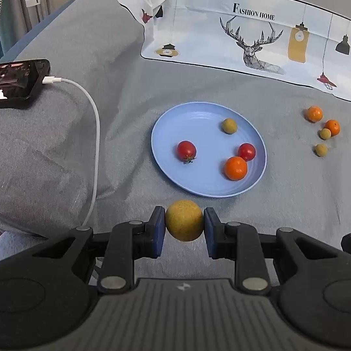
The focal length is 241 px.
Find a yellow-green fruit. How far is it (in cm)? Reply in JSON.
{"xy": [184, 220], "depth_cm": 13.2}
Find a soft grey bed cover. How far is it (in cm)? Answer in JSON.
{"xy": [306, 197], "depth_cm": 37.9}
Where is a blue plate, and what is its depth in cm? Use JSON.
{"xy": [160, 145], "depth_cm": 38.6}
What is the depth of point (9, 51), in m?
0.272
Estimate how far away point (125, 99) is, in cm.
44.2
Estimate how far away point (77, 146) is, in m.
0.278
